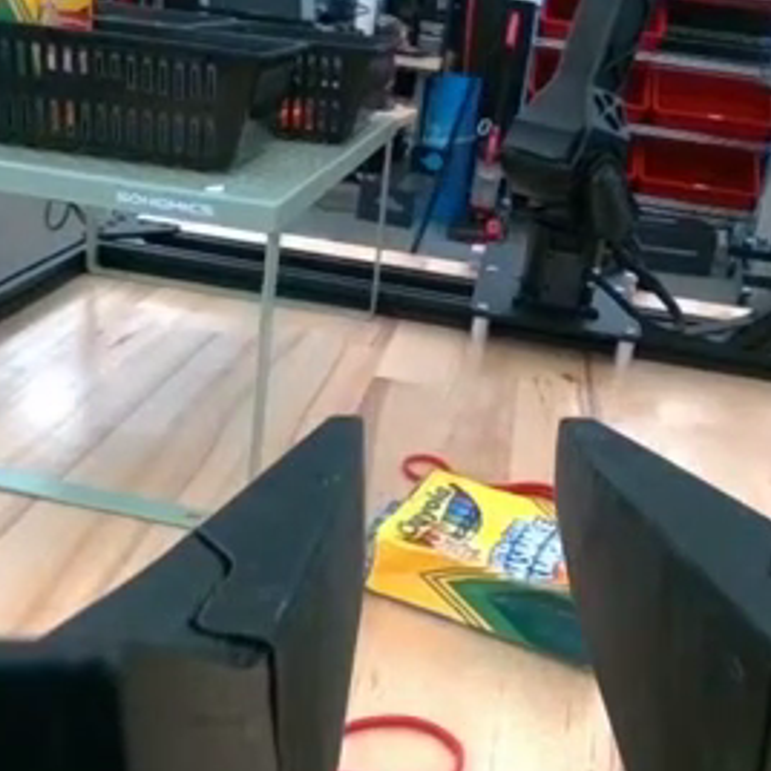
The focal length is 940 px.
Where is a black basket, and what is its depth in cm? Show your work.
Pixel: (153, 93)
Edge pixels: (102, 153), (110, 29)
Apparent size = sqrt((110 - 102)^2 + (153 - 29)^2) = 124 px
Actual size: about 5.2 cm
Distance = focal length * actual size / apparent size = 940 * 5.2 / 124 = 39.4 cm
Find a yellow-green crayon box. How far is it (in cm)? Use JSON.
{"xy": [467, 556], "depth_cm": 37.7}
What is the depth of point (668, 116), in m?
3.756
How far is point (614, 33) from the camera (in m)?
0.648
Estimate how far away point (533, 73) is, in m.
3.824
